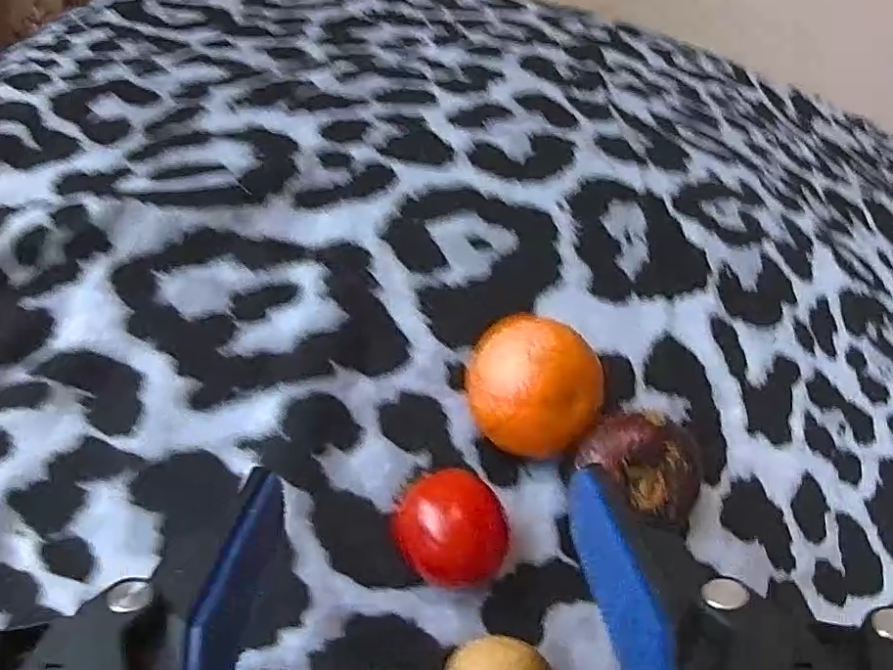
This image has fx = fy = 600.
Query: Were the photo reflected across its vertical midline, where would the cover near (237, 284) end up, left or right?
a: right b: left
Result: a
Query: If a cloth were dragged sideways across the view toward the left, which would be the final one it met, the red tomato near (451, 527) or the dark passion fruit near (645, 459)?
a: the red tomato b: the dark passion fruit
Result: a
Query: If this image were projected onto a thin screen and watched from behind the screen, would the red tomato near (451, 527) appear to the left or right of the dark passion fruit near (645, 459)?
a: right b: left
Result: a
